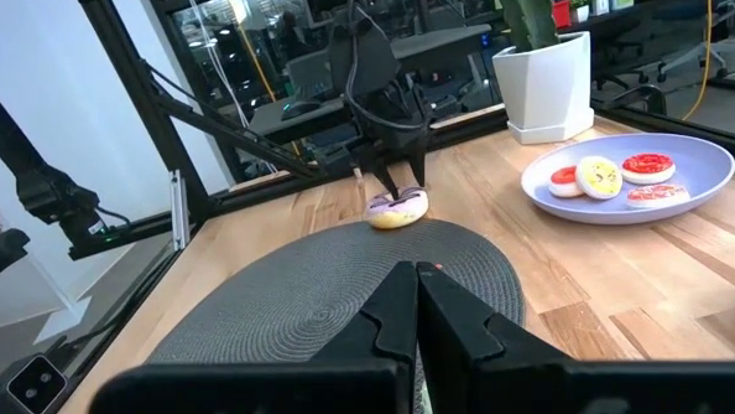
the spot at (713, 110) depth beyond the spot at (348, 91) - 208.3 centimetres.
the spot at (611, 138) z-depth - 50.2 centimetres.
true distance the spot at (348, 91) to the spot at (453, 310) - 35.9 centimetres.
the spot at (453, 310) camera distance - 7.5 centimetres.
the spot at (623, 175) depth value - 43.0 centimetres.
